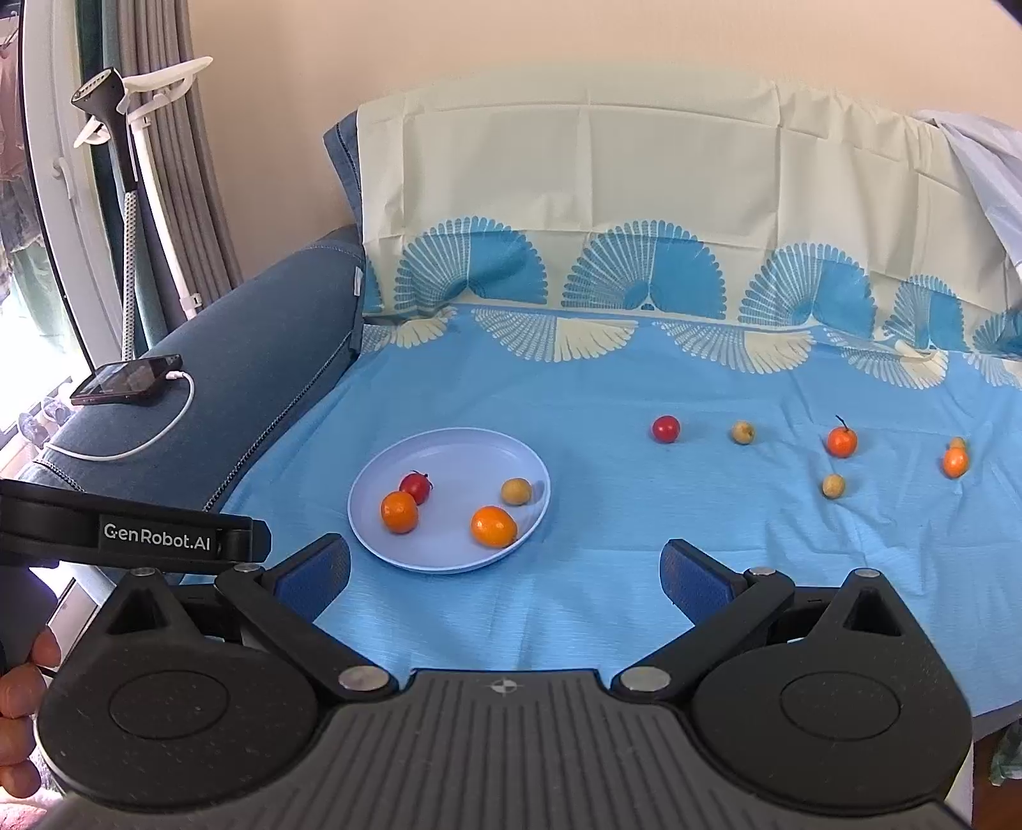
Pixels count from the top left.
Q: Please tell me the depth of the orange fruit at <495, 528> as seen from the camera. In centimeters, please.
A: 40.6 centimeters.
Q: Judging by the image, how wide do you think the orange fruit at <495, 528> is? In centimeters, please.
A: 4.2 centimeters.
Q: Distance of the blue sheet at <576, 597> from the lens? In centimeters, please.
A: 36.9 centimeters.
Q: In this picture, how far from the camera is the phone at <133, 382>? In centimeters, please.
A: 38.7 centimeters.
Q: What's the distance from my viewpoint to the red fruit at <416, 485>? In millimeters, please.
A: 460 millimeters.
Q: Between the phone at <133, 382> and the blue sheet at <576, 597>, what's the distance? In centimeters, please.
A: 48.6 centimeters.
